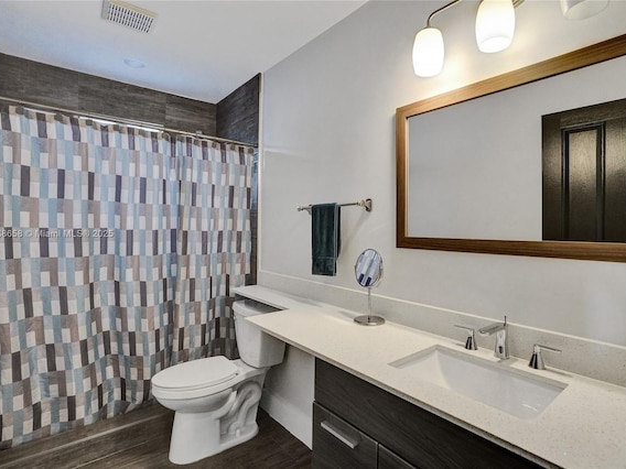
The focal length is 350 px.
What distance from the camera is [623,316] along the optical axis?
959 mm

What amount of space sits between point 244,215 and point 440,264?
5.46 feet

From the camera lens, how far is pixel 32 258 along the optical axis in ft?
6.53

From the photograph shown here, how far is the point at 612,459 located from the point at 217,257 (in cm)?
231

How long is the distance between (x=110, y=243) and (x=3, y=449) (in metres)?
1.22

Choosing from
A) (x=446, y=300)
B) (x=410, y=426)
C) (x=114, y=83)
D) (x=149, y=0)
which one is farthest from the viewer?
(x=114, y=83)

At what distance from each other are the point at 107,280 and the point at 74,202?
0.51 metres

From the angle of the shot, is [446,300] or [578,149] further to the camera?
[446,300]

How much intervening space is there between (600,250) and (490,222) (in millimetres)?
340

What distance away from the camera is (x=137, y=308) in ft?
7.49

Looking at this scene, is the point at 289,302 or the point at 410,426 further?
the point at 289,302

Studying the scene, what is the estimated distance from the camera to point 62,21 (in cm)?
205

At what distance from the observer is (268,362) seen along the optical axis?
2.11 m

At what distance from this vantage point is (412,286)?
1.52 m

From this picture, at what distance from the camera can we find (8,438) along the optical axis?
1.97 metres

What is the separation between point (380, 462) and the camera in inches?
41.2

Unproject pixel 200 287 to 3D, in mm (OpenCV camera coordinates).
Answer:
(-794, 378, 2499)

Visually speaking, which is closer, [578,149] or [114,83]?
[578,149]

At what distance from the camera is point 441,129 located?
1.42 metres

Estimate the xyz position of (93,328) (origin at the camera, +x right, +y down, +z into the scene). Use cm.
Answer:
(-135, 58, 220)

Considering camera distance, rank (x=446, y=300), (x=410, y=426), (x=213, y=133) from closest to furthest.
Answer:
(x=410, y=426) < (x=446, y=300) < (x=213, y=133)

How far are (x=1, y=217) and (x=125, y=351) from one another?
1.03 m

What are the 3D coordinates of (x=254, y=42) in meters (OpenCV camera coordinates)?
(-0.36, -1.20, 2.19)
